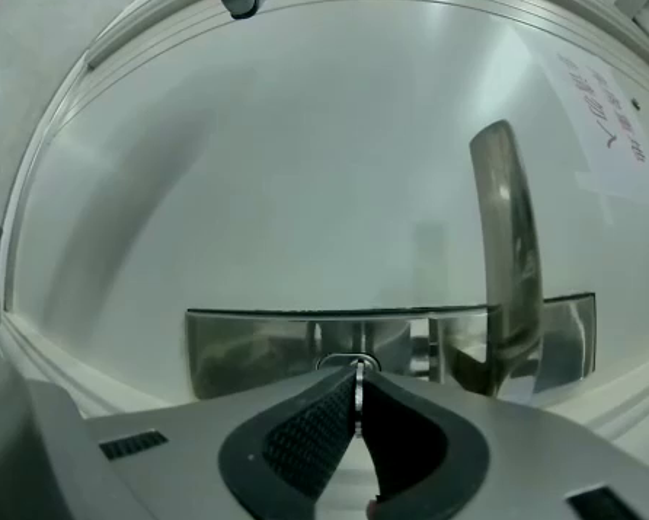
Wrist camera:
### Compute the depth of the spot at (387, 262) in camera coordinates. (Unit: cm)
14.4

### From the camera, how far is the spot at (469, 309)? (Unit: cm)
12.3

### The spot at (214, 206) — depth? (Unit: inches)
7.1

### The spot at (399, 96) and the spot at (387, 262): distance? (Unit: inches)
6.0

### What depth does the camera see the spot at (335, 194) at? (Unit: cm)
16.0

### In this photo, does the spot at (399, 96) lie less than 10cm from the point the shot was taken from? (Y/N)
N

